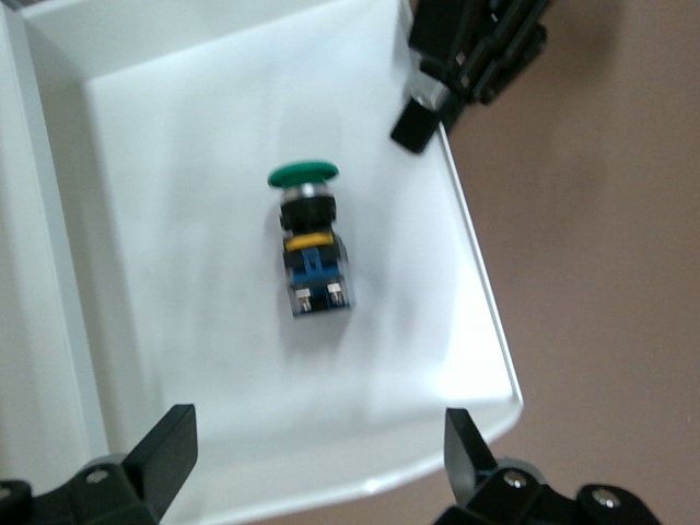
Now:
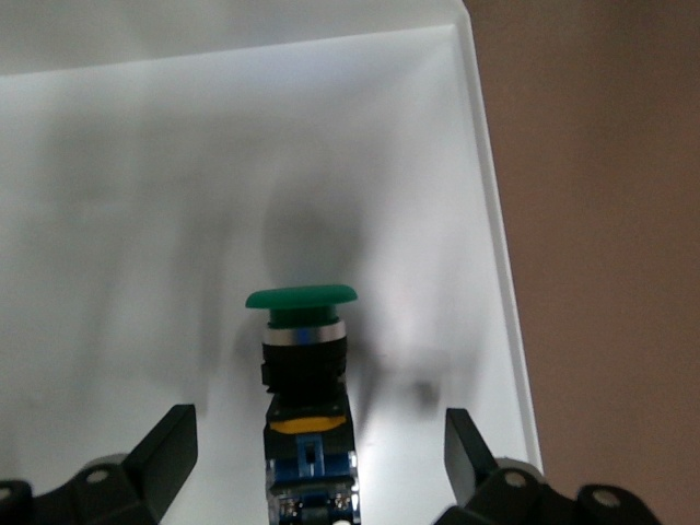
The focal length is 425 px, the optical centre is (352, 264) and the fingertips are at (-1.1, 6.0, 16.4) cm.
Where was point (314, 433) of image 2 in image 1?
[313, 247]
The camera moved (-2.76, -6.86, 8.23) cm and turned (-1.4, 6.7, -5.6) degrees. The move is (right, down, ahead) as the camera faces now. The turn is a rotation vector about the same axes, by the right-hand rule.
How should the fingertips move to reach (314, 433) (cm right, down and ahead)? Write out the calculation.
Match in image 1: (313, 247)
Lens distortion: small
Without the rotation = (313, 247) rotated by (1.4, -6.7, 5.6) degrees = (265, 230)
Parallax in y = 230 − 433 = -203 px
Pixels from centre = 230 − 264 = -34 px
Depth = (focal length × move down − pixels from centre × move ahead) ÷ parallax = (425 × (-6.86) − (-34) × 8.23) ÷ (-203) = (-2915.5 − (-279.82)) ÷ (-203) = -2635.68 ÷ (-203) = 13.0 cm
Right of the camera = (x − centre x) × depth ÷ focal length = (314 − 352) × 13.0 ÷ 425 = -1.2 cm
Down from the camera = (y − centre y) × depth ÷ focal length = (433 − 264) × 13.0 ÷ 425 = 5.2 cm
From the fingertips = (right, down, depth) − fingertips = (-1.2, 5.2, 13.0) − (-1.1, 6.0, 16.4) = (-0.1, -0.8, -3.4) cm
Between the fingers? maybe
